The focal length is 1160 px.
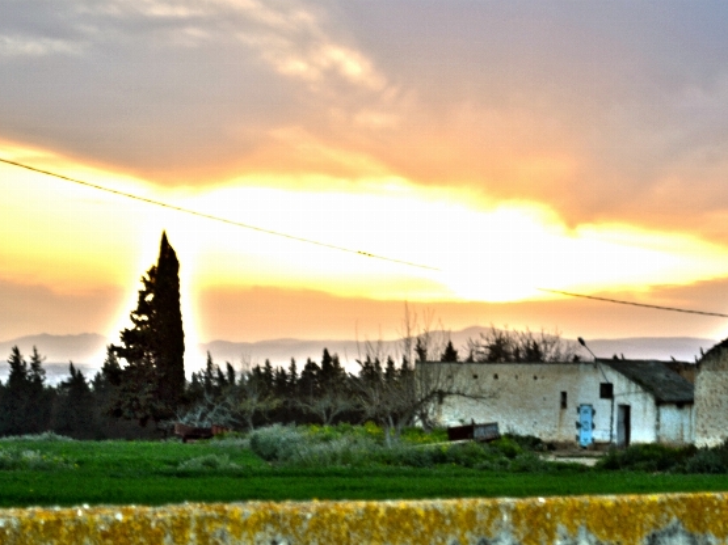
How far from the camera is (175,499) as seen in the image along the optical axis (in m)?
17.3

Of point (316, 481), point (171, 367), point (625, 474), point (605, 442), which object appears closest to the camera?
point (316, 481)

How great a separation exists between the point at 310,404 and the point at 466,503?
50021 millimetres

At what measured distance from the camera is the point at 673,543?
569 centimetres

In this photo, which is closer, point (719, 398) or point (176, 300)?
point (719, 398)

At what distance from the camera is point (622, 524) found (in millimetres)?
5613

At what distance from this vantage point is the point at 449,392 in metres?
47.7

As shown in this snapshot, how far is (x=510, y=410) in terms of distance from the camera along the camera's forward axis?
167ft

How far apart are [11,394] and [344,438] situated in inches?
1823

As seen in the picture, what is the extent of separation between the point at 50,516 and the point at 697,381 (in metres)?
33.5

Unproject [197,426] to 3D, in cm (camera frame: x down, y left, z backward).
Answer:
(652, 700, -4959)

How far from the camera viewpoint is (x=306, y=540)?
5332mm

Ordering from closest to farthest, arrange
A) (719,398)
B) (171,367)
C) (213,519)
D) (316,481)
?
(213,519), (316,481), (719,398), (171,367)

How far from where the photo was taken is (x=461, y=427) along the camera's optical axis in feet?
146

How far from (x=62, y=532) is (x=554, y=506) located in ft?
7.43

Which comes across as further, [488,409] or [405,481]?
[488,409]

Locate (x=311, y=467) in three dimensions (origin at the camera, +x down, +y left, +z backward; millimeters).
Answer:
(4518, 1210, -26962)

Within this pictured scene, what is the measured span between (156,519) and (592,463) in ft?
107

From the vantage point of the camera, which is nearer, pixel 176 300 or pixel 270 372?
pixel 176 300

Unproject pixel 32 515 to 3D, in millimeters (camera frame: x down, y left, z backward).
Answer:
(1062, 1439, -5166)

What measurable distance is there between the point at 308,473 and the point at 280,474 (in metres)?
0.72

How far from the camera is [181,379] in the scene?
5791 cm

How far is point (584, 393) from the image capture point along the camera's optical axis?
48.2 metres
